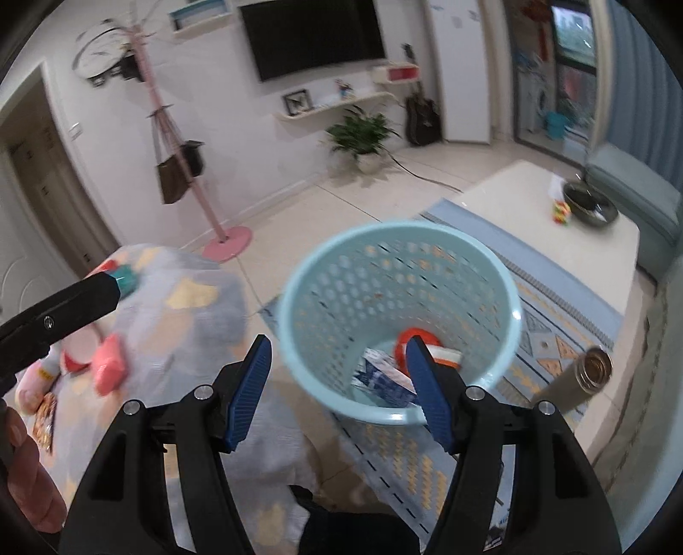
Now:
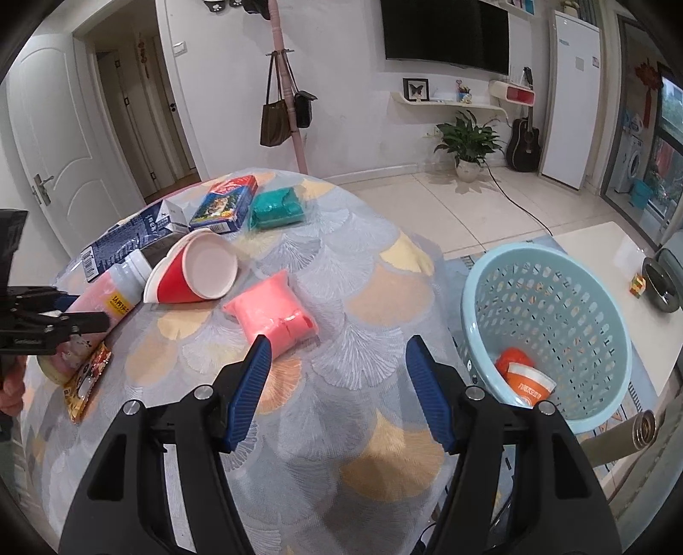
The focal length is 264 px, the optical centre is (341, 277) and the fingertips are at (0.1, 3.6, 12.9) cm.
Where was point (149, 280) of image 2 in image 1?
[59, 360]
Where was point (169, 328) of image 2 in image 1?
[76, 388]
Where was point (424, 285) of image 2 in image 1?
[188, 317]
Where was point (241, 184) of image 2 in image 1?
[105, 269]
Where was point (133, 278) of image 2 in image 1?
[50, 361]
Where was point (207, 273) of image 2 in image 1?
[80, 347]
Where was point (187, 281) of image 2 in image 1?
[70, 356]
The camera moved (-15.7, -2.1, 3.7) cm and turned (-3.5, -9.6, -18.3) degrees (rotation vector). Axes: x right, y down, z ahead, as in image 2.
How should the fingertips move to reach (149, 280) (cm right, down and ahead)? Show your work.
In image 1: (59, 360)
Lens distortion: too large to triangulate
Depth by eye ≈ 18.8 cm
Right of the camera ≈ -17.0 cm
Down from the camera ≈ 0.3 cm
From the fingertips = (right, down, depth) − fingertips = (-17.0, 0.3, 18.8) − (0.1, 3.6, 12.9) = (-17.1, -3.3, 5.9) cm
Between the fingers? no
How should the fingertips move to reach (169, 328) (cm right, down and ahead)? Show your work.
In image 1: (76, 388)
Lens distortion: too large to triangulate
Depth by eye ≈ 17.9 cm
Right of the camera ≈ -14.1 cm
Down from the camera ≈ 4.2 cm
From the fingertips = (right, down, depth) − fingertips = (-14.1, 4.2, 17.9) − (0.1, 3.6, 12.9) = (-14.2, 0.6, 5.0) cm
Between the fingers? no
